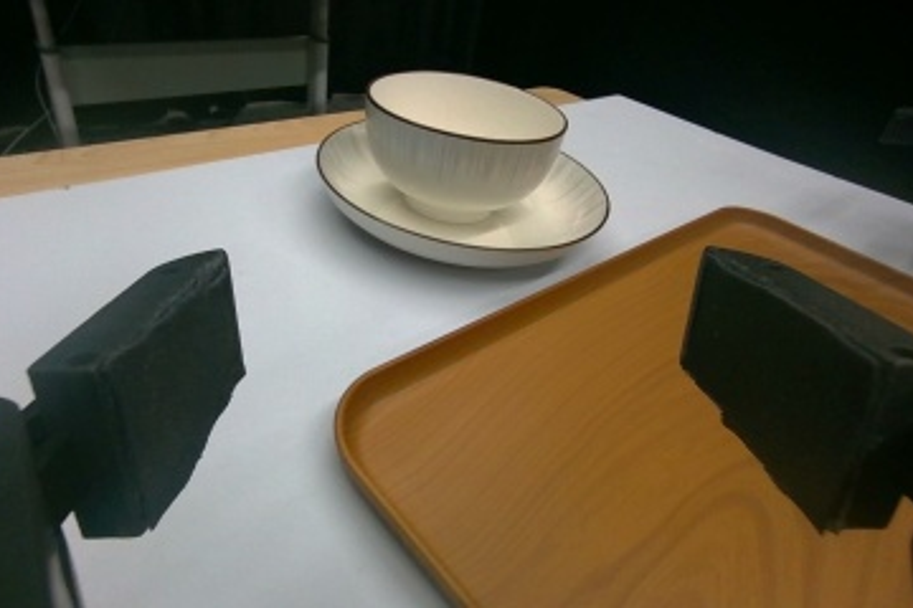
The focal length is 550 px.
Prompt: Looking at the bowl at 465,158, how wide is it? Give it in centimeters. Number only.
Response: 10.2

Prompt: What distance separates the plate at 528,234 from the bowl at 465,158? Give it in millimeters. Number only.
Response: 82

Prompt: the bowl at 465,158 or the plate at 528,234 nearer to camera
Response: bowl

